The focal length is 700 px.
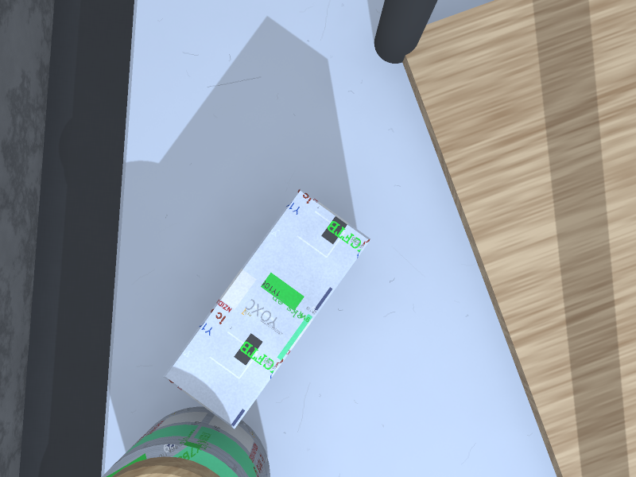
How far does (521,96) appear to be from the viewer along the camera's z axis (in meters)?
0.322

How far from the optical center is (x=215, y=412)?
0.854 ft

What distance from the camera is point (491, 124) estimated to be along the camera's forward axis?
32.2cm

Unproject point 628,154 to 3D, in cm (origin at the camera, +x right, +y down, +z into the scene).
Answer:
(14.2, -3.8, 32.2)

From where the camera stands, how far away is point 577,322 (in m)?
0.318

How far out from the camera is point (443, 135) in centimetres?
32.2

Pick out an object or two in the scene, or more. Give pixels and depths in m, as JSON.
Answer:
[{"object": "box", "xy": [266, 308], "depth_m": 0.262}]

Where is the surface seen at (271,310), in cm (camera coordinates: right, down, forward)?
(-1.7, 2.7, 26.2)

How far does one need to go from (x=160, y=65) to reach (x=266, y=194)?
8.0 centimetres

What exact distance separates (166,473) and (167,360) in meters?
0.099

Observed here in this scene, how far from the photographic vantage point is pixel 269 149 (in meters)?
0.333

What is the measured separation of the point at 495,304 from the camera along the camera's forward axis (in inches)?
12.75

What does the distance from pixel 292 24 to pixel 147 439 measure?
0.652 feet

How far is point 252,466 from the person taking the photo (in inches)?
11.02

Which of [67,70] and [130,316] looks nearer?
[130,316]

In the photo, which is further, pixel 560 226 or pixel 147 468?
pixel 560 226

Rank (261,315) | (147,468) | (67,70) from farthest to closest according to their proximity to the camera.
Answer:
(67,70)
(261,315)
(147,468)

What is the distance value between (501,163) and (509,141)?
1.1cm
